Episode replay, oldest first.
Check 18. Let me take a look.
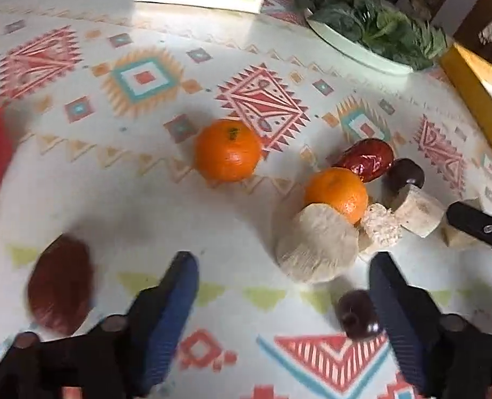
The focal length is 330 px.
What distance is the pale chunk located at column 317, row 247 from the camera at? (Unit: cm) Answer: By my estimate, the pale chunk located at column 317, row 247 is 14.8 centimetres from the camera.
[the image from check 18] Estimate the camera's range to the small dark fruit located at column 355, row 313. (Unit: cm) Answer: Along the camera's viewing axis, the small dark fruit located at column 355, row 313 is 14.6 centimetres out.
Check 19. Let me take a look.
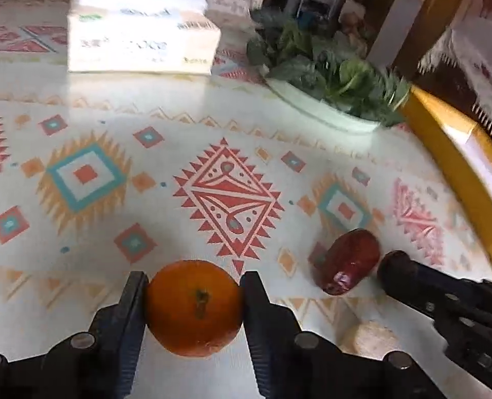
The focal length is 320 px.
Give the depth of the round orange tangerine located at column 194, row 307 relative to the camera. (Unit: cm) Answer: The scene depth at the round orange tangerine located at column 194, row 307 is 9.6 centimetres.
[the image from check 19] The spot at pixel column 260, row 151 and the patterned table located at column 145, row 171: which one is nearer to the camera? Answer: Between the spot at pixel column 260, row 151 and the patterned table located at column 145, row 171, the lens is nearest to the patterned table located at column 145, row 171.
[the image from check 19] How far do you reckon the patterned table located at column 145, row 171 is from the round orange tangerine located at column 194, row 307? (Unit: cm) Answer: Taking depth into account, the patterned table located at column 145, row 171 and the round orange tangerine located at column 194, row 307 are 12.0 centimetres apart.
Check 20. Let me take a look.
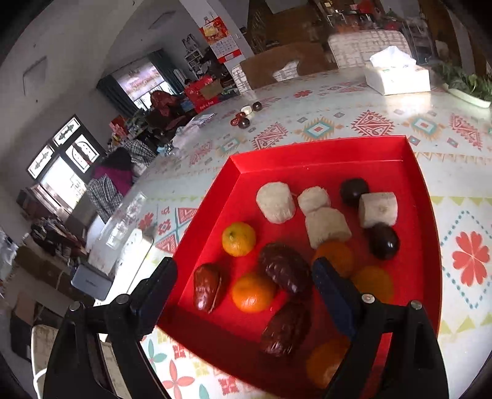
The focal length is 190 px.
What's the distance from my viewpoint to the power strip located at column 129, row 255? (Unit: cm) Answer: The depth of the power strip located at column 129, row 255 is 25.4 centimetres.
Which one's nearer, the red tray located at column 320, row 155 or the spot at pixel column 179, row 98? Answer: Measured from the camera, the closer of the red tray located at column 320, row 155 and the spot at pixel column 179, row 98 is the red tray located at column 320, row 155.
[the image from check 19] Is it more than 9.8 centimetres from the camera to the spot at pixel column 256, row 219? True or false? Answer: True.
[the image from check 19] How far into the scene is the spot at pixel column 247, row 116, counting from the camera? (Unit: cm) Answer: Relative to the camera, the spot at pixel column 247, row 116 sits at a depth of 27.6 centimetres.
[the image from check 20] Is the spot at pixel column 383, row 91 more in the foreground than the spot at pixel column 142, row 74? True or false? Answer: True.
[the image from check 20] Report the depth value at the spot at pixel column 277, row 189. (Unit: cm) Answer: Measured from the camera, the spot at pixel column 277, row 189 is 17.9 centimetres away.
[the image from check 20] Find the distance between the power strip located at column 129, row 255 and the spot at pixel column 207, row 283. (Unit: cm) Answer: The vector from the power strip located at column 129, row 255 to the spot at pixel column 207, row 283 has a length of 18.1 centimetres.
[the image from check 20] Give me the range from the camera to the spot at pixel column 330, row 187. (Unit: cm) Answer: The depth of the spot at pixel column 330, row 187 is 18.9 centimetres.
